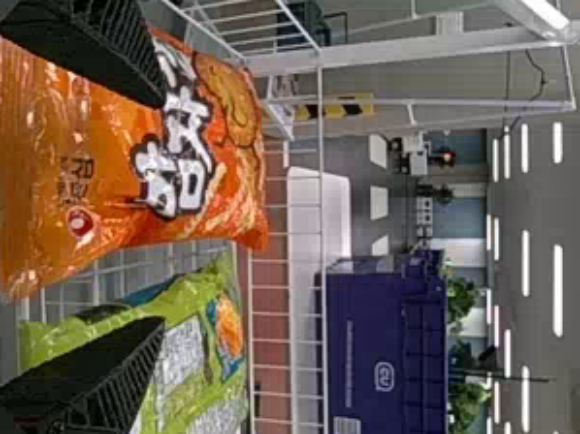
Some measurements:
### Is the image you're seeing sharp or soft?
It's rather soft and grainy, with the background details blurred.

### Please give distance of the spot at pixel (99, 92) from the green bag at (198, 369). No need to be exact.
about 19 cm

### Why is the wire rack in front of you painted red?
It isn't red; the wire rack is white.

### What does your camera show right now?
Your two black gripper fingers are near an orange snack bag and a green bag on a white wire rack, with a dark blue container and a large indoor room behind, all seen sideways.

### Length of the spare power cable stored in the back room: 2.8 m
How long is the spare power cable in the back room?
2.8 m

